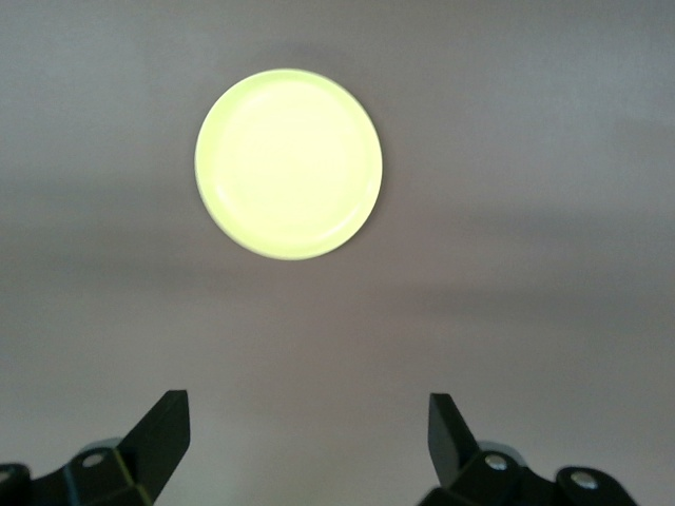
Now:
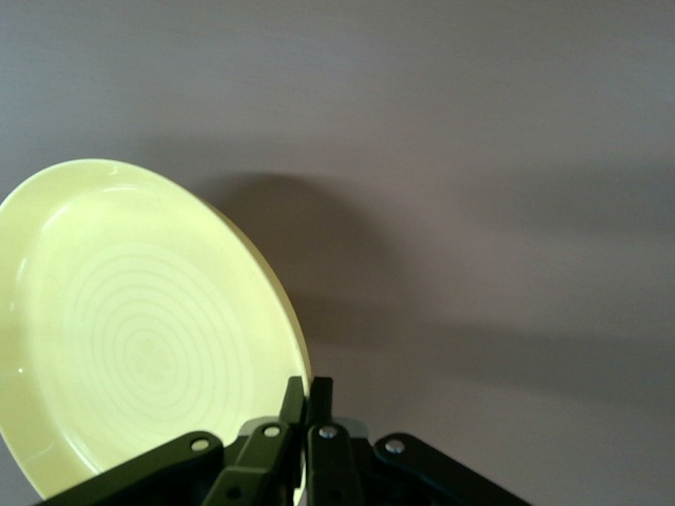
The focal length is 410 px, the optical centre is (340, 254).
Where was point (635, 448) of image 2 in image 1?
[426, 233]
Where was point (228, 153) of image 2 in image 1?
[208, 79]
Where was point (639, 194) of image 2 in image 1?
[413, 100]
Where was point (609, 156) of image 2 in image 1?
[399, 82]
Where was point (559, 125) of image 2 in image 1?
[377, 67]
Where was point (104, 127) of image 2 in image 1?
[126, 62]
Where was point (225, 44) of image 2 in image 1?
[208, 18]
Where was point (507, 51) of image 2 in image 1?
[352, 31]
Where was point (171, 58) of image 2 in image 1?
[174, 23]
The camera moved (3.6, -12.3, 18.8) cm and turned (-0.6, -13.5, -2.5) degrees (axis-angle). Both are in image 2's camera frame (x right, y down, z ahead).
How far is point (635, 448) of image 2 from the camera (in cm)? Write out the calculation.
Match in image 1: (426, 233)
Lens distortion: small
Without the rotation = (426, 233) rotated by (0.6, 13.5, 2.5) degrees = (535, 233)
Parallax in y = 233 - 448 = -215 px
Pixels from centre = 233 - 254 = -21 px
Depth = (focal length * move down - pixels from centre * move ahead) / parallax = (410 * (-12.3) - (-21) * 18.8) / (-215) = (-5043 - (-394.8)) / (-215) = -4648.2 / (-215) = 21.6 cm
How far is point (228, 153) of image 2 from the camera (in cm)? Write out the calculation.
Match in image 1: (208, 79)
Lens distortion: small
Without the rotation = (208, 79) rotated by (0.6, 13.5, 2.5) degrees = (316, 78)
Parallax in x = 316 - 228 = 88 px
Pixels from centre = 316 - 340 = -24 px
Depth = (focal length * move right - pixels from centre * move ahead) / parallax = (410 * 3.6 - (-24) * 18.8) / 88 = (1476 - (-451.2)) / 88 = 1927.2 / 88 = 21.9 cm
